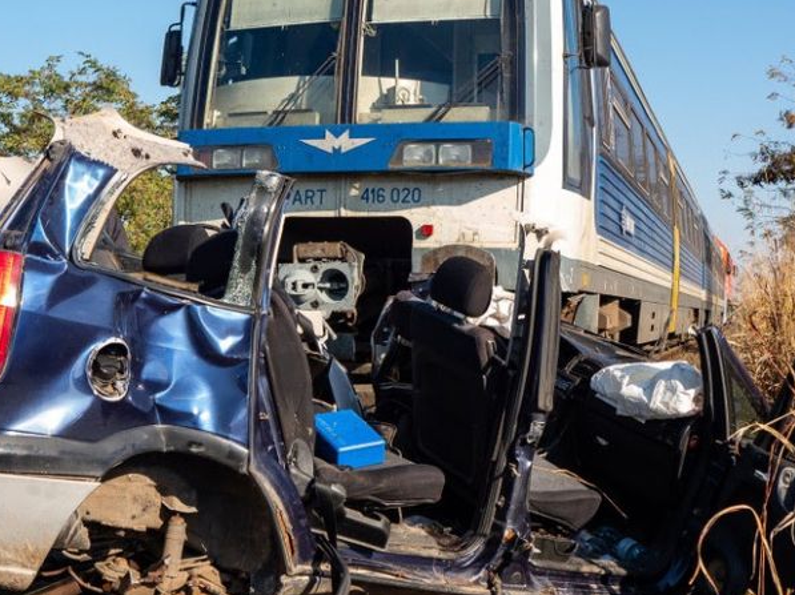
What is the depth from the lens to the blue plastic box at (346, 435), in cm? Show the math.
Edge pixels: (316, 443), (386, 443)
True size across the view ≈ 25.1 cm
Apparent size = 386 - 316 = 70 px
Focal length ≈ 1090 px
Distance = focal length × true size / apparent size = 1090 × 25.1 / 70 = 390.8 cm
